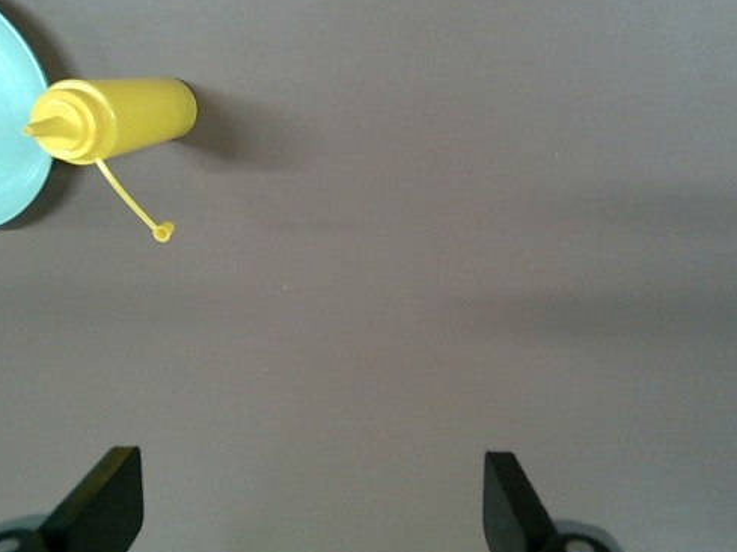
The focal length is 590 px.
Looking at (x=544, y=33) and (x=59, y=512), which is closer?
(x=59, y=512)

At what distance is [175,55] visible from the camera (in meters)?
0.43

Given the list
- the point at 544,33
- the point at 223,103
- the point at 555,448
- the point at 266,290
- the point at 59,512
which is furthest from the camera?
the point at 555,448

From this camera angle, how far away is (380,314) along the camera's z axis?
0.50 meters

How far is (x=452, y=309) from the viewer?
492 millimetres

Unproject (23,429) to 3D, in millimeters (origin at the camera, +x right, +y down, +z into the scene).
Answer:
(-340, 151, 570)

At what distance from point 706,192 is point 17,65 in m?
0.54

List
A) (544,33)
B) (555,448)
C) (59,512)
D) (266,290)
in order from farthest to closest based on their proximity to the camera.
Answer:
1. (555,448)
2. (266,290)
3. (544,33)
4. (59,512)

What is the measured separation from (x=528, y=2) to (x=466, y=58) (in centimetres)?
5.6

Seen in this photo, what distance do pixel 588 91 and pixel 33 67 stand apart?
41.1 cm

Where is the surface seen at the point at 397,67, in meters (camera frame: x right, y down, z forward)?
(0.021, -0.155, 0.425)

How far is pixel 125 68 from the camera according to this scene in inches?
17.31

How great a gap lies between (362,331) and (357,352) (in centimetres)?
2.1

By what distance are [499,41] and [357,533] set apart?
1.534 feet

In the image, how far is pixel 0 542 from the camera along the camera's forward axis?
4.20 inches

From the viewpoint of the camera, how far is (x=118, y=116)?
1.072ft

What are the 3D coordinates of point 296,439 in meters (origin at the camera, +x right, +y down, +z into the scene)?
(-0.068, 0.152, 0.550)

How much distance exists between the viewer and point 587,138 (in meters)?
0.43

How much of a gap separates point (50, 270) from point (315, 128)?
0.888 ft

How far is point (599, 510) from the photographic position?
1.820 feet

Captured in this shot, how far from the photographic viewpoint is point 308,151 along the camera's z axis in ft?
1.48

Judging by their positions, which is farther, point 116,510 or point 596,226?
point 596,226

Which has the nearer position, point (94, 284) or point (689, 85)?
point (689, 85)
